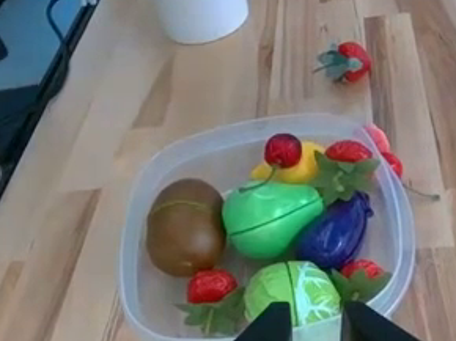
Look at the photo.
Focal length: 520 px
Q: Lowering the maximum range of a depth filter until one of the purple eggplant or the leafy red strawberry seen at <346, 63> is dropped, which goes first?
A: the leafy red strawberry
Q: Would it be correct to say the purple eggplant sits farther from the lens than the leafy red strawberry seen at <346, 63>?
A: no
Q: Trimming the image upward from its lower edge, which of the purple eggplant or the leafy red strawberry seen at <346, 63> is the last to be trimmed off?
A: the leafy red strawberry
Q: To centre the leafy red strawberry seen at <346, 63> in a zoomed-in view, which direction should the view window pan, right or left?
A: right
